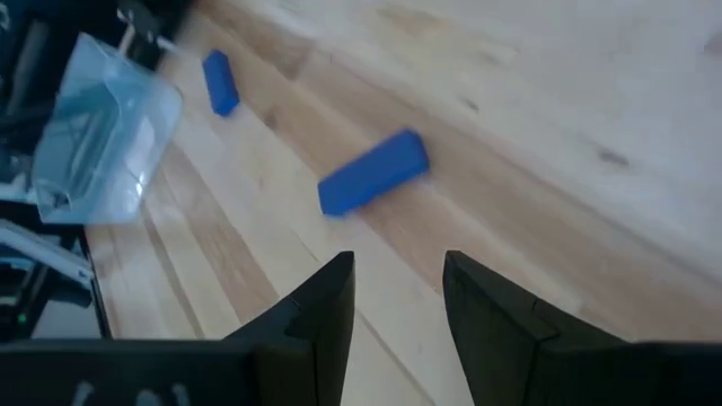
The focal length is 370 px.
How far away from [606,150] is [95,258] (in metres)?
0.599

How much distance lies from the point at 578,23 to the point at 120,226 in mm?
531

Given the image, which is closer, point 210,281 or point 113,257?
point 210,281

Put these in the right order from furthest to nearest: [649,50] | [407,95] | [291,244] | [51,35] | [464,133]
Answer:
[51,35], [291,244], [407,95], [464,133], [649,50]

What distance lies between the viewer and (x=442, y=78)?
0.724ft

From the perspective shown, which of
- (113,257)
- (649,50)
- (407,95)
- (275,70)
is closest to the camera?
(649,50)

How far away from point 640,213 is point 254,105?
0.303 metres

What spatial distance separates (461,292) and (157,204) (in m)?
0.425

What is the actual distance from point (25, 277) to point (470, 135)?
721 millimetres

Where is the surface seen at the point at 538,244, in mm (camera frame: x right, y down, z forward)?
(82, 18, 171)

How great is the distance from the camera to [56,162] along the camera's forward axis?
19.06 inches

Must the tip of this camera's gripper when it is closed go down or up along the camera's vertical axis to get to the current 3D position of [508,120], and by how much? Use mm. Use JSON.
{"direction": "up", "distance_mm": 63}

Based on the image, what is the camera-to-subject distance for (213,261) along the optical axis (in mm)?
330

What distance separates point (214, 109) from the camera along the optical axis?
1.153ft

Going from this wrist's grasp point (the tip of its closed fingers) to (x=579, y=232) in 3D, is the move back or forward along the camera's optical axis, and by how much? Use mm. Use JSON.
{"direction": "forward", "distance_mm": 53}

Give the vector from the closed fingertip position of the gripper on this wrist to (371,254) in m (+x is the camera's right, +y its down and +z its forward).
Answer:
(-0.006, 0.012, 0.119)

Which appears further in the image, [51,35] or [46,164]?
[51,35]

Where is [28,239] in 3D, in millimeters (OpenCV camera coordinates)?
(-450, 46, 483)

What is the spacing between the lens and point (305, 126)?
0.950ft

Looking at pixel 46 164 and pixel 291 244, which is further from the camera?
pixel 46 164

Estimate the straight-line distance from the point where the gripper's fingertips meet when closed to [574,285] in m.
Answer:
0.097

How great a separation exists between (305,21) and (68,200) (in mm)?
406

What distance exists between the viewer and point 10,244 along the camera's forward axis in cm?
47.8

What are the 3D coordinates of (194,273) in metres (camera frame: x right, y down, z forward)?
(-0.162, 0.065, 0.345)

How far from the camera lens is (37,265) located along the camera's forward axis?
0.556m

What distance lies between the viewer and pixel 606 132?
0.534ft

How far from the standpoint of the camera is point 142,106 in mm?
403
